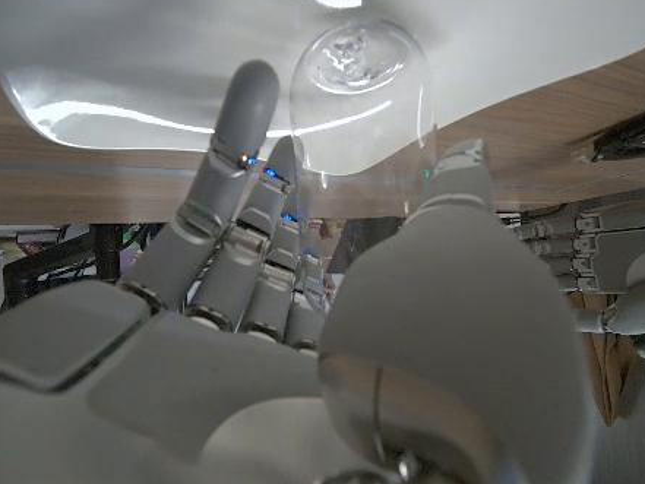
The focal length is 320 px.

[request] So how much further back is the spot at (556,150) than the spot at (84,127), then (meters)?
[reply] 0.173
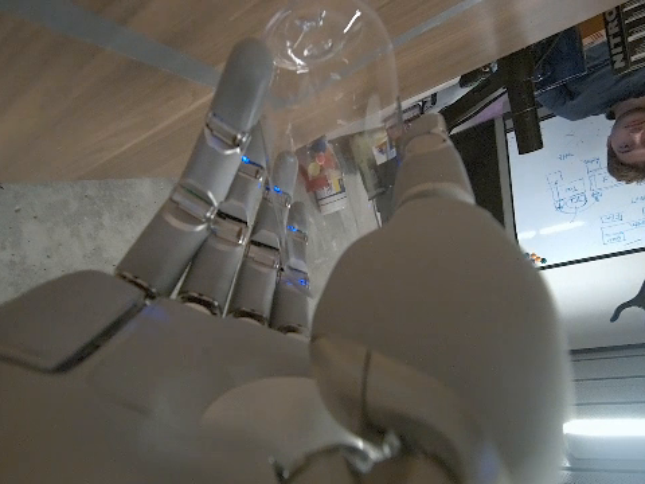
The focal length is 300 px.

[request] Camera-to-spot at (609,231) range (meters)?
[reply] 1.739
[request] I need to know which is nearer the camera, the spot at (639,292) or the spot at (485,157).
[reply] spot at (485,157)
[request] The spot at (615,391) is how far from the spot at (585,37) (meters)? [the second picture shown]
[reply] 1.969
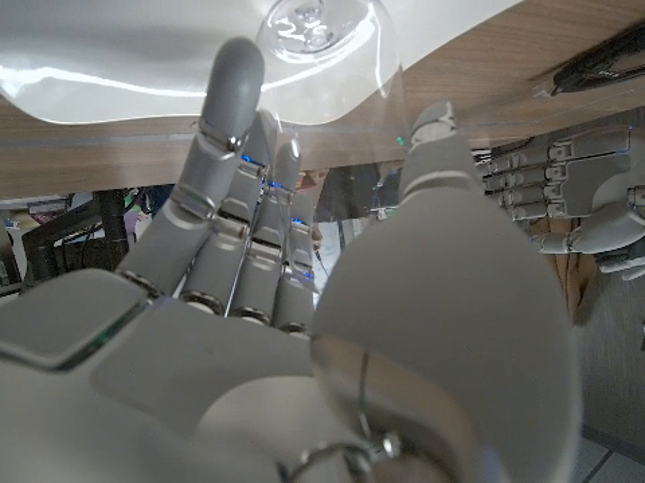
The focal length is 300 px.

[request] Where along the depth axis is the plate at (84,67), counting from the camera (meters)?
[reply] 0.131
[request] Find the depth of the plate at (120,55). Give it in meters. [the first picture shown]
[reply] 0.126
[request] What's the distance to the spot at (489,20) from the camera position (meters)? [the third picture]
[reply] 0.195
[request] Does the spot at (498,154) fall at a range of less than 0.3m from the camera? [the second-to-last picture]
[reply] no
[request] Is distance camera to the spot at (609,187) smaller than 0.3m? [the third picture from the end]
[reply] no
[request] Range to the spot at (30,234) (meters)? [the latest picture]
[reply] 0.579
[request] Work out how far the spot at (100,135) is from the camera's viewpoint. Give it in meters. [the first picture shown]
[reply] 0.160
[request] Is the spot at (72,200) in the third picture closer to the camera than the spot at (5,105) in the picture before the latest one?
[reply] no
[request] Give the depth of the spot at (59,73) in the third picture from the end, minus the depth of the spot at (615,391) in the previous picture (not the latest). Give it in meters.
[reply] -1.619
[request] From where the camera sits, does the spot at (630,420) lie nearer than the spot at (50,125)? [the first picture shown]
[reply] no
